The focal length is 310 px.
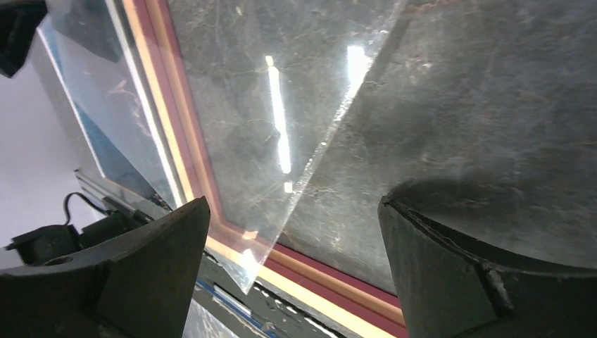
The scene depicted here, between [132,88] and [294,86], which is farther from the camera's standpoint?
[132,88]

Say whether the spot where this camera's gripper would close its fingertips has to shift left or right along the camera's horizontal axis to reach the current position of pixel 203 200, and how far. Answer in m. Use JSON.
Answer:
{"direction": "left", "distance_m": 0.041}

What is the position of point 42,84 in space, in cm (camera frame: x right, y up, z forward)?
(-49.5, 16.7, 58.6)

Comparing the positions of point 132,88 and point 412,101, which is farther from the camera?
point 132,88

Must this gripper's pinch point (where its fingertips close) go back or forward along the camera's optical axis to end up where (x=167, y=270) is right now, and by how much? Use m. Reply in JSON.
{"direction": "back", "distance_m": 0.048}

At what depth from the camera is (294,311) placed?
0.262m

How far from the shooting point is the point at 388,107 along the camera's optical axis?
131mm

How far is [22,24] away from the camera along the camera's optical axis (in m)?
0.279

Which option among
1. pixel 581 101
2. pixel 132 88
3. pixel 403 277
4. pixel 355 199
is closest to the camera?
pixel 581 101

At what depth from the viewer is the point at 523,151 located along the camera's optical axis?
0.342 ft

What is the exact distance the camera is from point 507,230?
118mm

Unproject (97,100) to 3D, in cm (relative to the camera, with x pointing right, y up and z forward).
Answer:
(-25.5, 8.9, 38.7)

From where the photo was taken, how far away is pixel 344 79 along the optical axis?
14.0cm

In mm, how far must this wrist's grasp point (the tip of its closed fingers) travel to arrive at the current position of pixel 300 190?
38

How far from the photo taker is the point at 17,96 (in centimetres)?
62.7

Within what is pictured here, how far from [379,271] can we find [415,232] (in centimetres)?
7.8

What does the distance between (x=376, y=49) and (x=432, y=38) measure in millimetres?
23

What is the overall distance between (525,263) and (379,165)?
0.080 meters

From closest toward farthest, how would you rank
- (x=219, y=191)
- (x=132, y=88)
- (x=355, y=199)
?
1. (x=355, y=199)
2. (x=219, y=191)
3. (x=132, y=88)

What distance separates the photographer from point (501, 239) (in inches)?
4.77

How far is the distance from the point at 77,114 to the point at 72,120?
0.062m

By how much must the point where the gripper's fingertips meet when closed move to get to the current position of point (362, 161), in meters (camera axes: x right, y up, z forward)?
(0.034, 0.021, 0.002)

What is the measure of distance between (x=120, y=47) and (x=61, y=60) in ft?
0.748

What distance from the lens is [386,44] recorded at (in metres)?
0.121

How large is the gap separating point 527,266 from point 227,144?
0.194 metres

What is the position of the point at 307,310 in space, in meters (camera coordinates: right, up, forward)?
(0.008, -0.115, 0.247)

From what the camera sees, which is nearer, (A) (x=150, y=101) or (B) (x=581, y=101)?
(B) (x=581, y=101)
